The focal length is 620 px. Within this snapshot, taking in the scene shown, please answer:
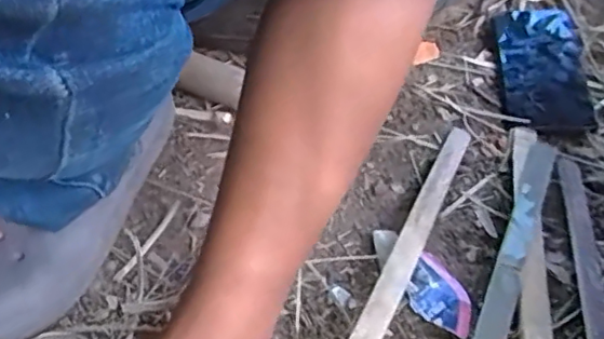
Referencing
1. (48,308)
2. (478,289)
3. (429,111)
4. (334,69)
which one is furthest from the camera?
(429,111)

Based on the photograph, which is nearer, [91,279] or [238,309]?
[238,309]

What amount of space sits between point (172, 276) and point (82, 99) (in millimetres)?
314

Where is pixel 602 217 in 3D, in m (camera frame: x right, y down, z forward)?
(0.240, 0.038, 0.517)

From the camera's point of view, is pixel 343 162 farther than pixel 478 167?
No

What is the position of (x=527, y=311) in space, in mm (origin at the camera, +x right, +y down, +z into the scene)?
(147, 93, 419)

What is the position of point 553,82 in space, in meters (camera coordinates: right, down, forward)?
(0.239, -0.083, 0.607)

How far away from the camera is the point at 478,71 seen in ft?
2.07

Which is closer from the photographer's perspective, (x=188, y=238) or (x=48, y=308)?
(x=48, y=308)

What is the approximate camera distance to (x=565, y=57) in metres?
0.62

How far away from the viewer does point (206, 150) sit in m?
0.55

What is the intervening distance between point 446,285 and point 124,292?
234 millimetres

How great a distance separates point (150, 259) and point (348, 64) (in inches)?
10.66

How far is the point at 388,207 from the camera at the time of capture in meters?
0.51

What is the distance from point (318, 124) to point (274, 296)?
92mm

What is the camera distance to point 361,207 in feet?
1.68

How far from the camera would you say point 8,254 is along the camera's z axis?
0.42 meters

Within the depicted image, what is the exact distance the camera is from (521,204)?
49.0 cm

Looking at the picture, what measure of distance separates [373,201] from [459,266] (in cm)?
8.5

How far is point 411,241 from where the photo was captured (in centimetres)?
46.2

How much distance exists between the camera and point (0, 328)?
0.40 metres

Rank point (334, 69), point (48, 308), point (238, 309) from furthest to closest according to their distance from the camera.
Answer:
1. point (48, 308)
2. point (238, 309)
3. point (334, 69)

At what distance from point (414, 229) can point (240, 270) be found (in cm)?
20.6
